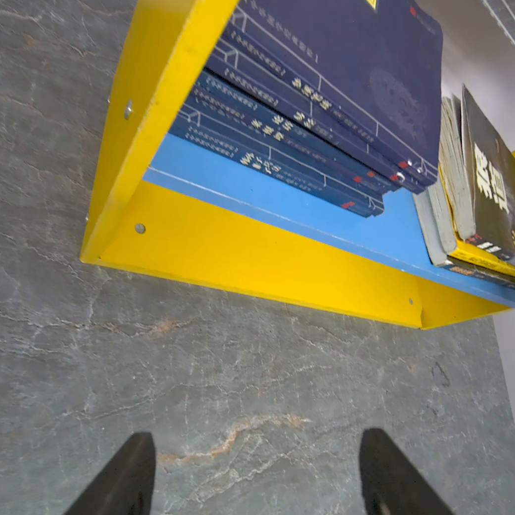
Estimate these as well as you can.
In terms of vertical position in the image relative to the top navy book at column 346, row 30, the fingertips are further down.
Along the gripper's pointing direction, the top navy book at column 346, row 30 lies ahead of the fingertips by 0.174 m.
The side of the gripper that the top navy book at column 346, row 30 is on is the right.
